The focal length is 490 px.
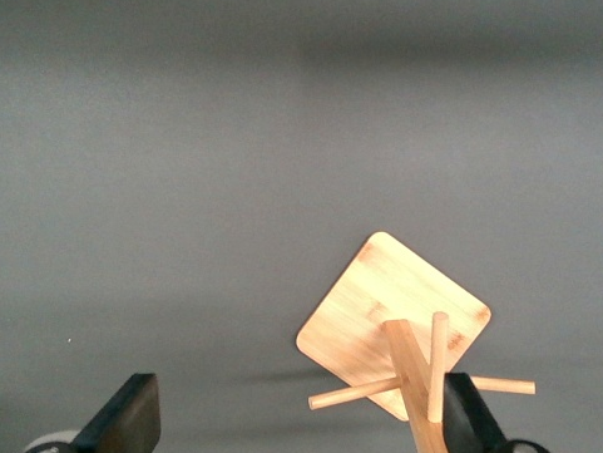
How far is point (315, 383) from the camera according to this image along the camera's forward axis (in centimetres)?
55.6

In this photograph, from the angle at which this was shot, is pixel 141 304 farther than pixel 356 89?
Yes

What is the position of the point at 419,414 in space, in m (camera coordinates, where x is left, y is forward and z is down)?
(-0.082, 0.336, 0.131)

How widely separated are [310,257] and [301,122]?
0.489 ft

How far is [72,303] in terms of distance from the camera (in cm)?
56.2

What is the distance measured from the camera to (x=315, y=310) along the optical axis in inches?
21.52

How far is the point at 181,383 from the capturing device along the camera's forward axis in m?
0.564

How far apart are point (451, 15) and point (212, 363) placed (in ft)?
1.530

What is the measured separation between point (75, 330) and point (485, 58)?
1.801 feet

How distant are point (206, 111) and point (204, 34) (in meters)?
0.082

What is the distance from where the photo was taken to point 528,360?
539mm

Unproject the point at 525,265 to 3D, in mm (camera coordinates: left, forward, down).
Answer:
(-250, 528, 43)

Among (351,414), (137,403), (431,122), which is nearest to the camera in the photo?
(137,403)

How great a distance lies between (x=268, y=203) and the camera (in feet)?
1.766

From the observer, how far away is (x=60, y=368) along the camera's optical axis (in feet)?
1.872

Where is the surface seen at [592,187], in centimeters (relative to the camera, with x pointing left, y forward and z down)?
(-32.0, 51.6, -4.3)

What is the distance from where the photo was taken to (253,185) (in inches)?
21.15

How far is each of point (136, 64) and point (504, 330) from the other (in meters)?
0.503

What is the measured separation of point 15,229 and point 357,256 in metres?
0.386

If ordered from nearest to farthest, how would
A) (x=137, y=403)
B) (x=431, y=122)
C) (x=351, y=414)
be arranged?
1. (x=137, y=403)
2. (x=431, y=122)
3. (x=351, y=414)

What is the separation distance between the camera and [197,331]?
0.557 m

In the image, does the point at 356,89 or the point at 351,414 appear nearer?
the point at 356,89
